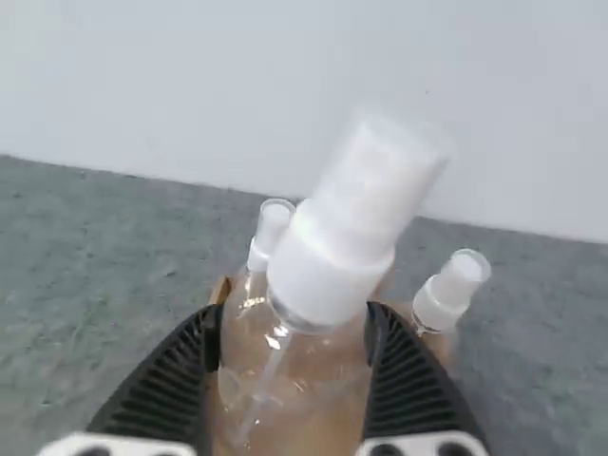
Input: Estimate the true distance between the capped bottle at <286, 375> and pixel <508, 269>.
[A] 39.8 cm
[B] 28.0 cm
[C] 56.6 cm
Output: A
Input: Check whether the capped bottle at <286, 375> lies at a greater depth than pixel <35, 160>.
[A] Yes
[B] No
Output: B
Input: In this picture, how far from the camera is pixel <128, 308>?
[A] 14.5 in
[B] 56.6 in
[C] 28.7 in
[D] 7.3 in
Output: A
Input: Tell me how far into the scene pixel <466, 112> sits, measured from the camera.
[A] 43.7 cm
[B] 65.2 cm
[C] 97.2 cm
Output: A
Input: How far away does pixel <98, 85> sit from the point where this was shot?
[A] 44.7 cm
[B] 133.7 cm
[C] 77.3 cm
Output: A
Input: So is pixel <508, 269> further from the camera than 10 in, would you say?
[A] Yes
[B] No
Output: A
